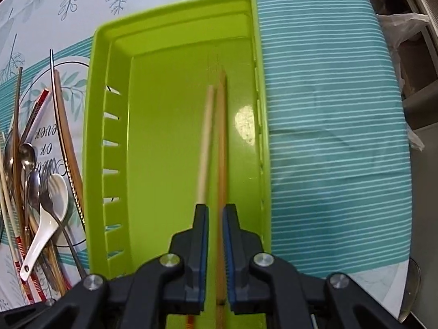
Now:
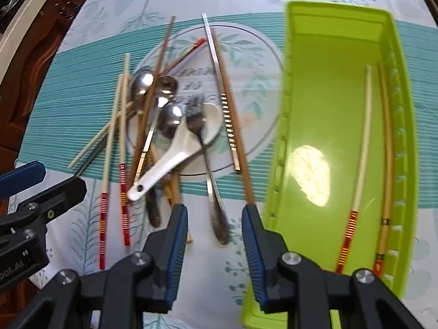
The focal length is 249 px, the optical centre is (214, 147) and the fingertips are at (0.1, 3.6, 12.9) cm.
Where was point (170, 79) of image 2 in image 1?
[26, 148]
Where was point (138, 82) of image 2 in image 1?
[8, 150]
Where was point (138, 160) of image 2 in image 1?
[24, 235]
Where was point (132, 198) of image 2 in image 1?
[23, 278]
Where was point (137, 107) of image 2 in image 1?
[13, 179]
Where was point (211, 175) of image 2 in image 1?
[73, 249]
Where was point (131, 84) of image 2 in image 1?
[3, 154]
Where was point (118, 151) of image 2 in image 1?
[11, 225]
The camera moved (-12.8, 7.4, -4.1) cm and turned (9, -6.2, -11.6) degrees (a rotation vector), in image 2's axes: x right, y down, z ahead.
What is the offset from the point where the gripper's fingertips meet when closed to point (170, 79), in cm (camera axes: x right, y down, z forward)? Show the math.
Match in image 1: (26, 148)
Lens distortion: too large to triangulate
Depth ≈ 27.5 cm
Right of the camera ≈ -5.0 cm
Down from the camera ≈ -7.7 cm
Offset = (right, down, depth) − fingertips = (-5.0, -7.7, 27.5) − (0.1, 3.6, 12.9) = (-5.1, -11.3, 14.6) cm
If I closed now, would that point be between the fingertips? no
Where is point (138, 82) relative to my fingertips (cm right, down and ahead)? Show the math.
Match in image 1: (8, 150)
Lens distortion: too large to triangulate
Depth ≈ 29.0 cm
Right of the camera ≈ -9.3 cm
Down from the camera ≈ -8.0 cm
Offset = (right, down, depth) − fingertips = (-9.3, -8.0, 29.0) − (0.1, 3.6, 12.9) = (-9.4, -11.6, 16.1) cm
If I closed now, would that point be between the fingertips? no
